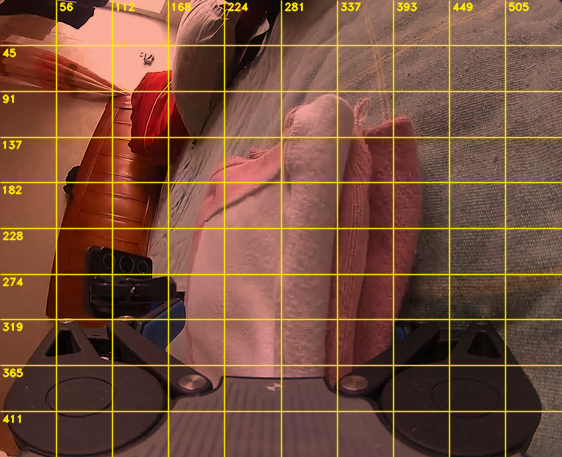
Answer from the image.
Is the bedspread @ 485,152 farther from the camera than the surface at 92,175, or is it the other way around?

surface at 92,175

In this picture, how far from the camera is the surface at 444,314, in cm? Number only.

10.0

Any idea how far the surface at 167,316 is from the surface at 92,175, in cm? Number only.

168.2

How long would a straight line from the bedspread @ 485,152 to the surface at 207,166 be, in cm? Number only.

54.6

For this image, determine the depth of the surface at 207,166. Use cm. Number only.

57.1

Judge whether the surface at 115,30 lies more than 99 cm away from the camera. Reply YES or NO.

YES

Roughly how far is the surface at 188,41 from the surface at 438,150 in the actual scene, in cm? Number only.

77.4

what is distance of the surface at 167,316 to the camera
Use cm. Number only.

10.6

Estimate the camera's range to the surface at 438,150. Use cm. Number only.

11.9

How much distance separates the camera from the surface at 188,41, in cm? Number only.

61.4

